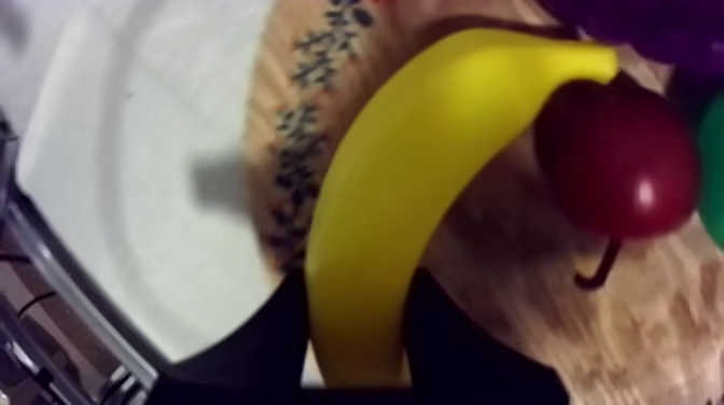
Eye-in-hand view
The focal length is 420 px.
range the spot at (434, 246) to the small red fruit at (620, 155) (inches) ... 3.2
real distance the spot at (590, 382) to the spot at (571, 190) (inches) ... 4.8
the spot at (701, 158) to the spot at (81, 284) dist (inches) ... 12.6
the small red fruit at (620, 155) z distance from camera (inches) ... 3.6
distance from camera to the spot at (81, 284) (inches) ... 8.7
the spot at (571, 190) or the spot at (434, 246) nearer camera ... spot at (571, 190)
